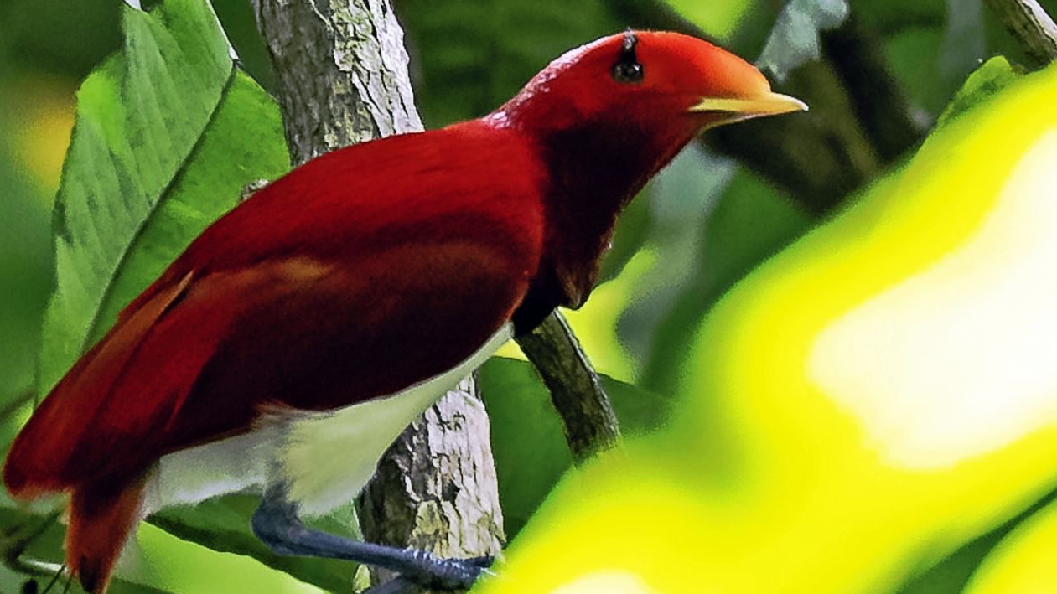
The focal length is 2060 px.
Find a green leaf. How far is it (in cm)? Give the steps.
Position in the image: (150, 164)
Edge pixels: (46, 389), (219, 24)
Span in pixels = √((219 − 46)² + (389 − 24)²) = 404 px
True span ≈ 7.7 cm
Distance = focal length × true span ÷ span in pixels = 2060 × 7.7 ÷ 404 = 39.3 cm
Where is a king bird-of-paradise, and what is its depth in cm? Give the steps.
Position in the image: (364, 304)
Edge pixels: (23, 498), (725, 50)
Span in pixels = √((725 − 23)² + (498 − 50)²) = 833 px
True span ≈ 14.4 cm
Distance = focal length × true span ÷ span in pixels = 2060 × 14.4 ÷ 833 = 35.6 cm
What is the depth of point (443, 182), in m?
0.352
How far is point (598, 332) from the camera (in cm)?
41.8
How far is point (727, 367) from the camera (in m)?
0.250
